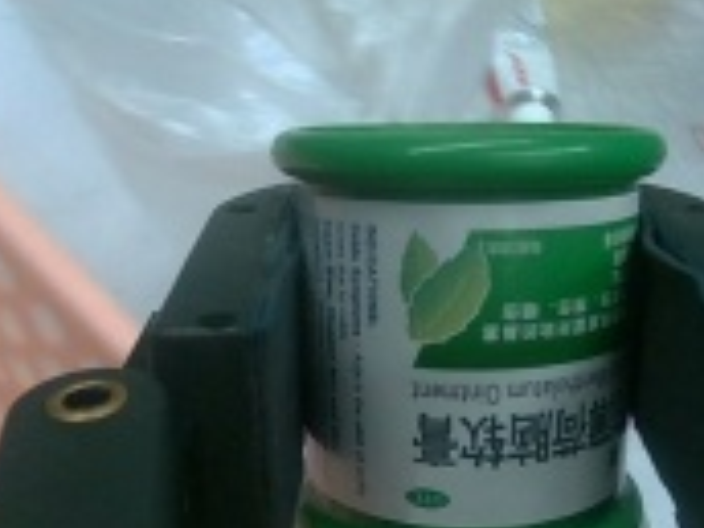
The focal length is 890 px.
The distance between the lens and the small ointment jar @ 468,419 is 76 mm.
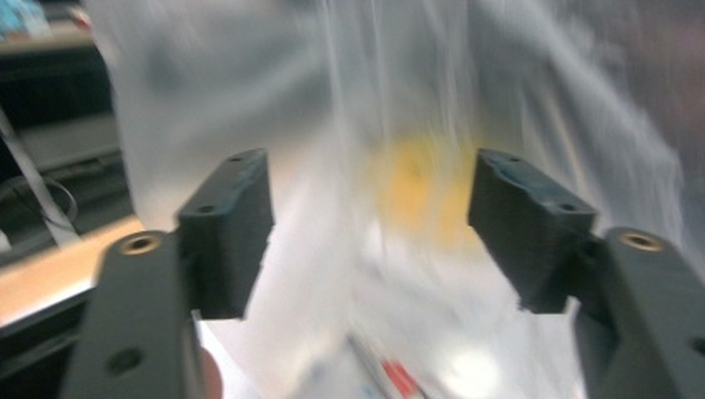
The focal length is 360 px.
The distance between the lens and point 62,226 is 1303 mm.
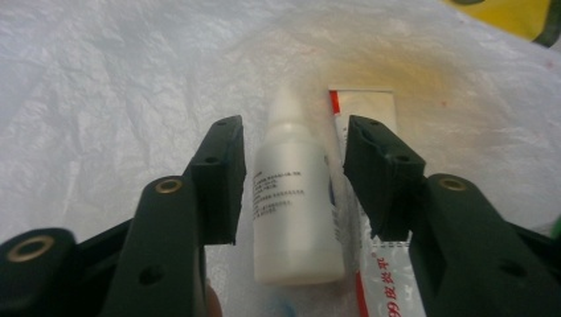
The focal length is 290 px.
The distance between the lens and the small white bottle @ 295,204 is 83 mm.
